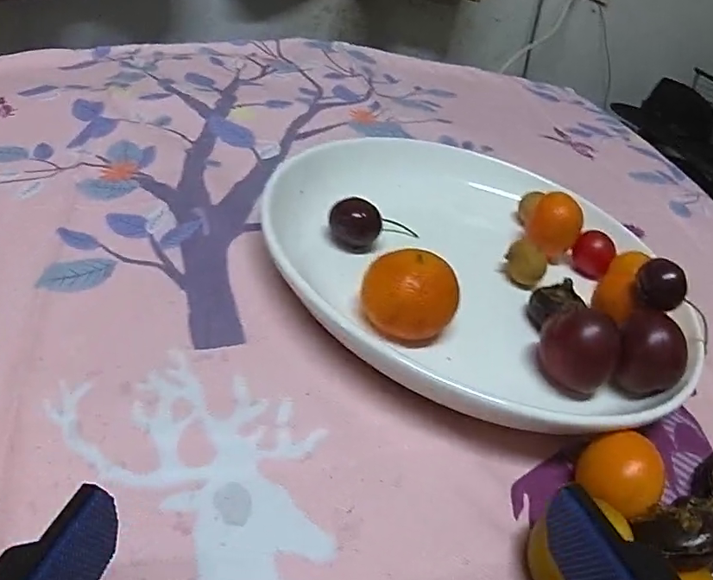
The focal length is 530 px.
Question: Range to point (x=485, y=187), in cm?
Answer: That's 37.6 centimetres.

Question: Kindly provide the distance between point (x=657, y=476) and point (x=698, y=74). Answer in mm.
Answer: Estimated: 1552 millimetres.

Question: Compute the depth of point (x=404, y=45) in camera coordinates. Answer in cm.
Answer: 110.2 centimetres.

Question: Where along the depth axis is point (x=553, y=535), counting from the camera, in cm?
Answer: Its depth is about 10.5 centimetres.

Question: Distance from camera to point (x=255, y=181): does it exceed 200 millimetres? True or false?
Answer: true

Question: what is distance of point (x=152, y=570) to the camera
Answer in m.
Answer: Estimated at 0.142 metres.

